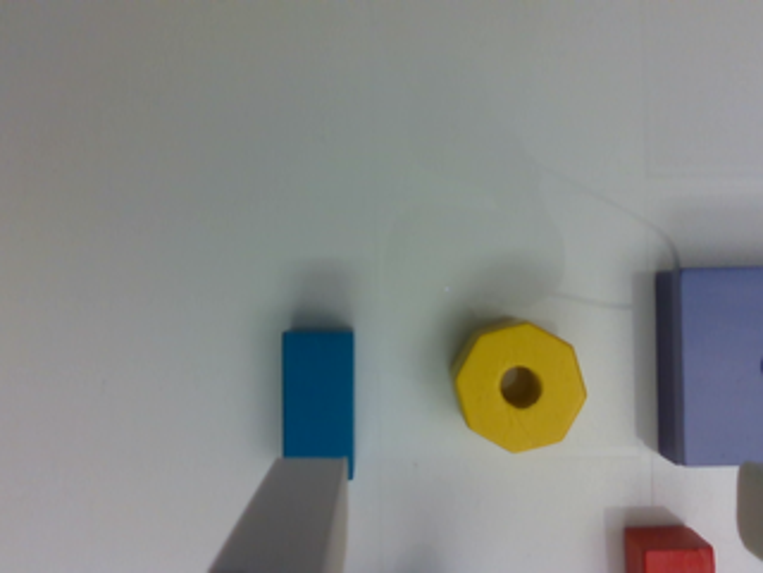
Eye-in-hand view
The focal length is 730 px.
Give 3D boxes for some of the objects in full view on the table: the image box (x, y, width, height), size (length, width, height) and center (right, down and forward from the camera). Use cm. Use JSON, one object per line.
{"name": "yellow heptagonal block", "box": [453, 322, 134, 132], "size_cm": [5.1, 4.8, 2.9], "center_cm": [5.5, 4.0, 30.8]}

